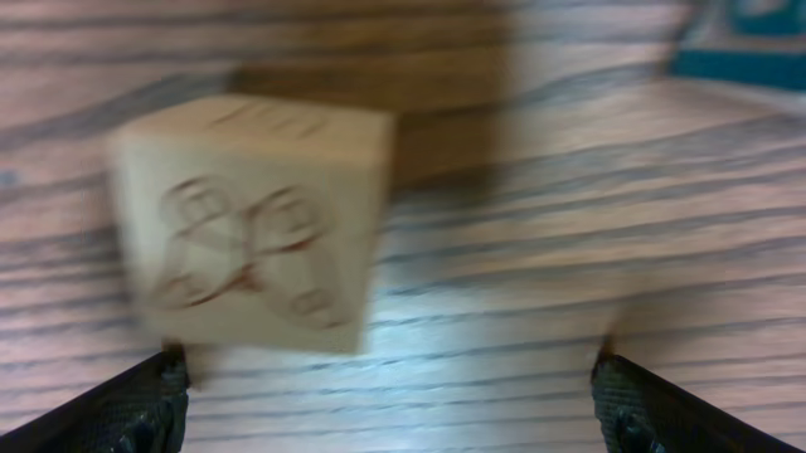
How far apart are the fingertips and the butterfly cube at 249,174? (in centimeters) 6.5 cm
